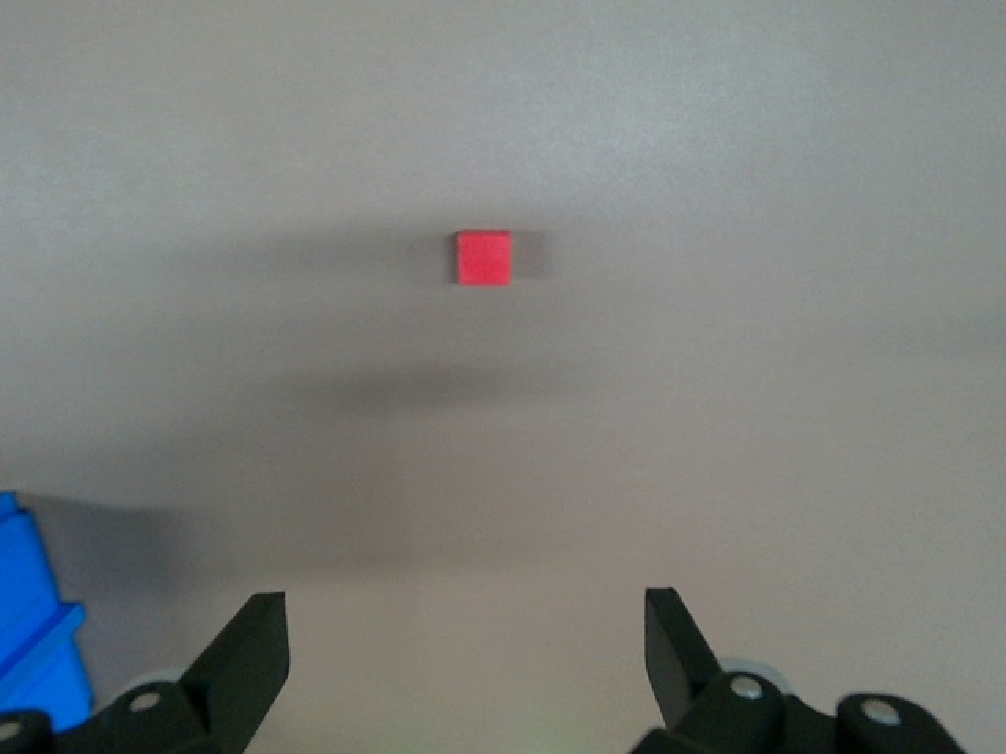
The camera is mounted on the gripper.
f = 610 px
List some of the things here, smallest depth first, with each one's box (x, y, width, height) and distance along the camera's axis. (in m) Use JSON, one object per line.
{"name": "red cube", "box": [457, 231, 54, 55], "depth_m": 0.420}
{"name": "blue plastic bin", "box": [0, 492, 93, 240], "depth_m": 0.510}

